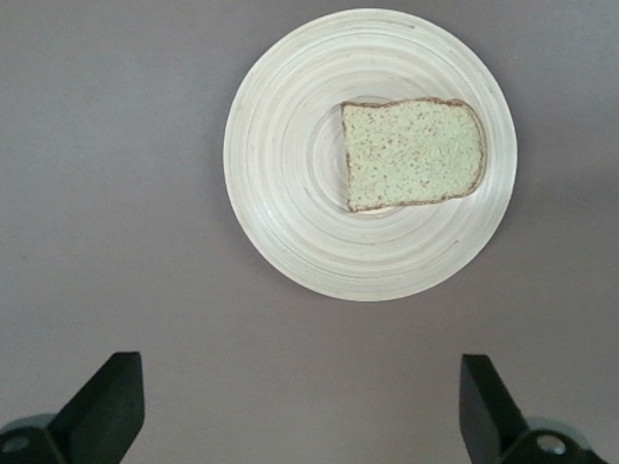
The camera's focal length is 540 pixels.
Compared with the fingertips, the plate at (354, 54) sits off to the side by 1.1 inches right.
Ignoring sideways offset, the plate at (354, 54) is ahead of the fingertips along the gripper's axis by 16.2 inches.
In the tool frame, the up-or-down offset from the tool line to the plate at (354, 54) is 6.3 inches up.
